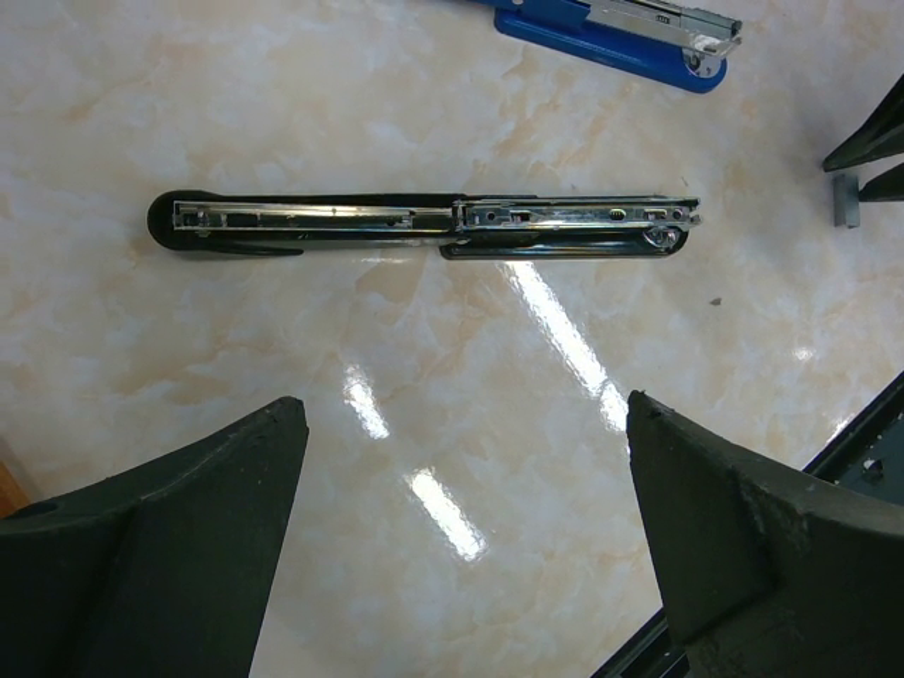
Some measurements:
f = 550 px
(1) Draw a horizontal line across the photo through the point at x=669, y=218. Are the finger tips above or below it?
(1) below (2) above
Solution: (1)
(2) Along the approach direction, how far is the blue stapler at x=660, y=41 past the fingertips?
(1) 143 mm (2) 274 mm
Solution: (2)
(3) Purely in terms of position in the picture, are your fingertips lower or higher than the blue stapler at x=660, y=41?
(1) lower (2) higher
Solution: (1)
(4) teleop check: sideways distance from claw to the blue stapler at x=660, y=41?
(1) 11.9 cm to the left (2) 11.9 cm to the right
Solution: (2)
